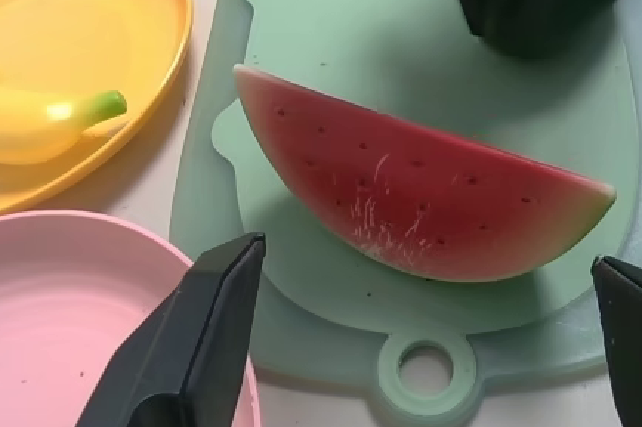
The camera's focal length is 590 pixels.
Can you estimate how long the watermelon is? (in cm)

About 9.6 centimetres.

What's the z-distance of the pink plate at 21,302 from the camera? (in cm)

20.8 centimetres or so.

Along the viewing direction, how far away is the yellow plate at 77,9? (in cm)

Somewhere near 30.4 centimetres.

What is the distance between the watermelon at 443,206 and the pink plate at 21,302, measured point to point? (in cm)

15.7 centimetres or so.

